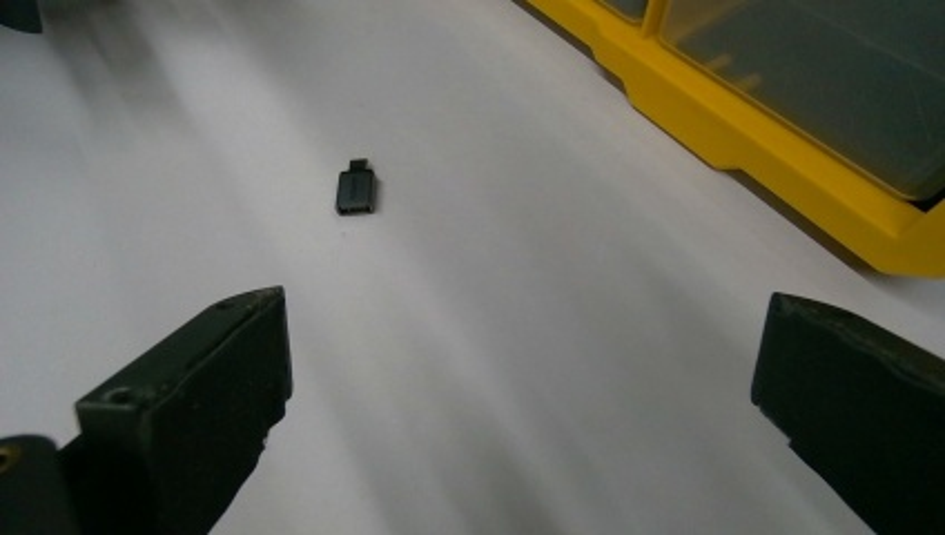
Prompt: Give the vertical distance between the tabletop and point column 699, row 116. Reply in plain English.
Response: It's 2.0 centimetres up.

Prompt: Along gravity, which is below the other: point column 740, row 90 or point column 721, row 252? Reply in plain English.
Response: It's point column 721, row 252.

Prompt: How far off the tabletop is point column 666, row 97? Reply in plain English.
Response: Its height is 1.7 centimetres.

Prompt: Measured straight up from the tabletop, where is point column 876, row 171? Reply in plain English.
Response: It's 3.1 centimetres up.

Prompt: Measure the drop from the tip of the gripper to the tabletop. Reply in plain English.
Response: I'd estimate 5.6 centimetres.

